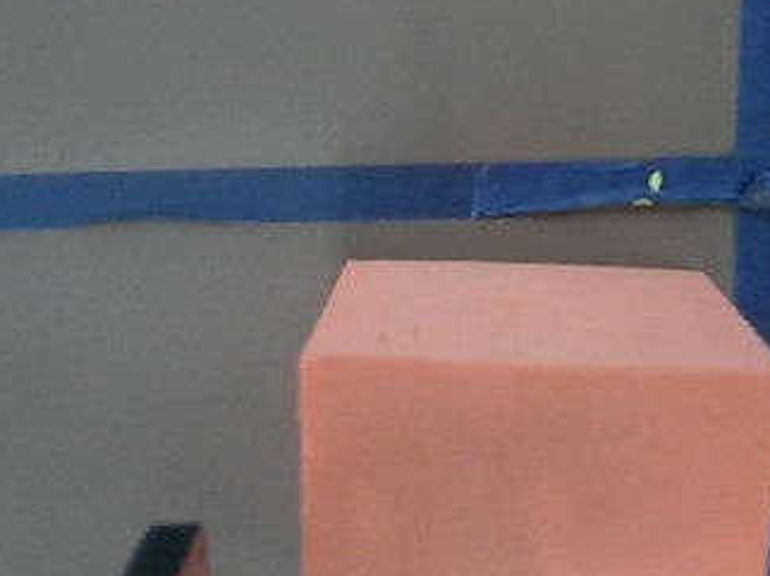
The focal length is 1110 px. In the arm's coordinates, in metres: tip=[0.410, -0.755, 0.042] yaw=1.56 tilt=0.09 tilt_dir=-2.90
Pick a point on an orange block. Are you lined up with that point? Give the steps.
Orange block: pixel (544, 440)
Where the gripper would land: (539, 544)
Offset right in the image ≈ 0.001 m
Offset up in the image ≈ 0.021 m
Image right, in the arm's axes = (cos(yaw), sin(yaw)) = (cos(1.56), sin(1.56)) = (0.011, 1.000)
Image up, in the arm's axes = (-sin(yaw), cos(yaw)) = (-1.000, 0.011)
Move = offset right × image right + offset up × image up = 0.001 × (0.011, 1.000) + 0.021 × (-1.000, 0.011) = (-0.021, 0.001) m
Target = tip + move = (0.410, -0.755) + (-0.021, 0.001) = (0.389, -0.754) m
Length of the move = √((-0.021)² + 0.001²) = 0.021 m
Lined up (within 0.02 m)? 0.021 ≥ 0.02, so no
